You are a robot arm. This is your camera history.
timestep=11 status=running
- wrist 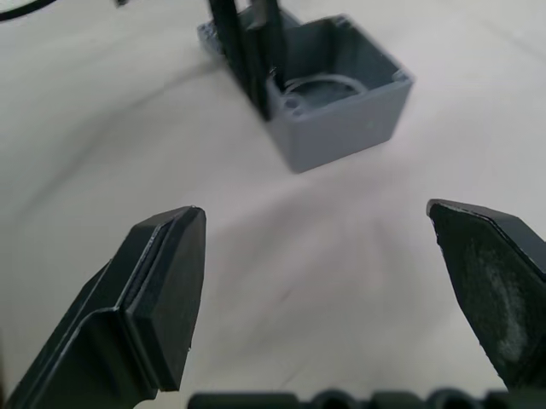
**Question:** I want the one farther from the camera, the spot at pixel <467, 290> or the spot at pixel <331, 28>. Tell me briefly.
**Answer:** The spot at pixel <331, 28> sits farther back.

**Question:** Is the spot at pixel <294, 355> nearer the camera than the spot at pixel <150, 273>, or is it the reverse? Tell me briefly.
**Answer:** Should be the spot at pixel <150, 273>.

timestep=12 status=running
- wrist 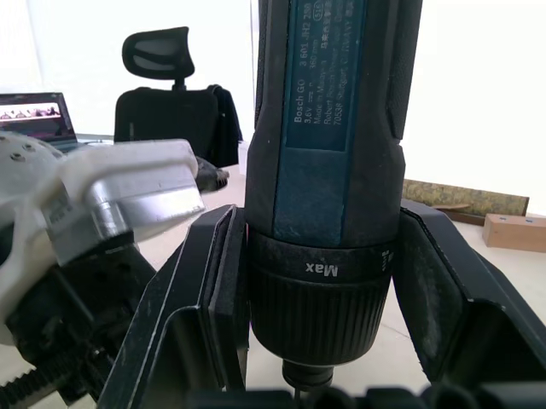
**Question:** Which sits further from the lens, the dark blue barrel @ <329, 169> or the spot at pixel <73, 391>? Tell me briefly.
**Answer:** That's the spot at pixel <73, 391>.

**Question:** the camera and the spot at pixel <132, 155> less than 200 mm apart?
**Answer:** Yes

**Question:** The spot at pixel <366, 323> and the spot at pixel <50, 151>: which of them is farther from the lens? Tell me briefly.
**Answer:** The spot at pixel <50, 151>, by depth.

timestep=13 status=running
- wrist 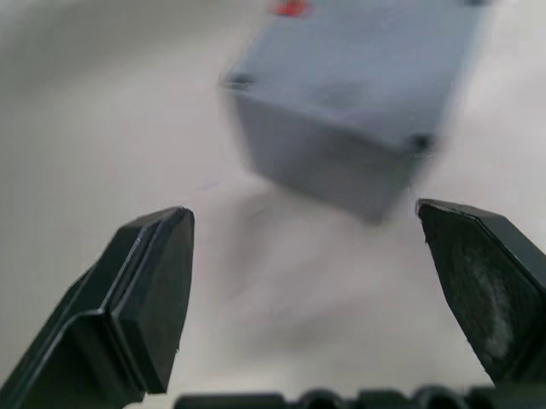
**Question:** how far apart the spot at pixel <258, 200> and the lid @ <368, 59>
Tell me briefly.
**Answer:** Estimated: 70 mm.

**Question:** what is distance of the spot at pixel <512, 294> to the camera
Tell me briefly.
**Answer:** It's 63 mm away.

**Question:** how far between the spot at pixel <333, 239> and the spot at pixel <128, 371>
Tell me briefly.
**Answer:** The distance is about 91 mm.

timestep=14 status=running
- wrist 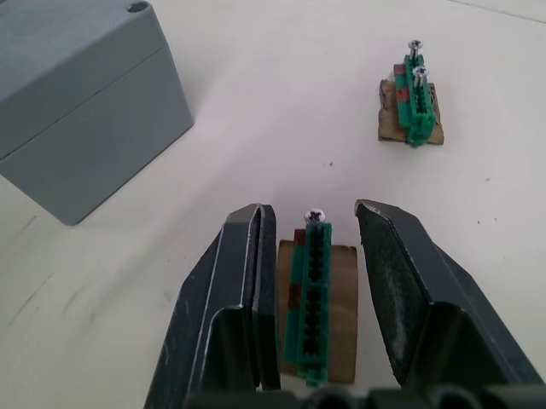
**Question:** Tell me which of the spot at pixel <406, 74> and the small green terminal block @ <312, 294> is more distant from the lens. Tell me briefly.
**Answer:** The spot at pixel <406, 74> is more distant.

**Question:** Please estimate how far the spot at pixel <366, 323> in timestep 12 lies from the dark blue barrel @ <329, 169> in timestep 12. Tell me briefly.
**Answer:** 41 mm

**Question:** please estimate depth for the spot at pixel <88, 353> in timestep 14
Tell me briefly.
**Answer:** Looks like 101 mm.

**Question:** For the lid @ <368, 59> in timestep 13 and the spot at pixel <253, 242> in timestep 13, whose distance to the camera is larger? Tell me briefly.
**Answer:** I'd go with the spot at pixel <253, 242> in timestep 13.

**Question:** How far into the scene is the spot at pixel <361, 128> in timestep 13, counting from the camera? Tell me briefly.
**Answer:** 101 mm.

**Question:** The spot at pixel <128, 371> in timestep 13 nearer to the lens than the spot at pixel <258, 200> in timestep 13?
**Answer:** Yes

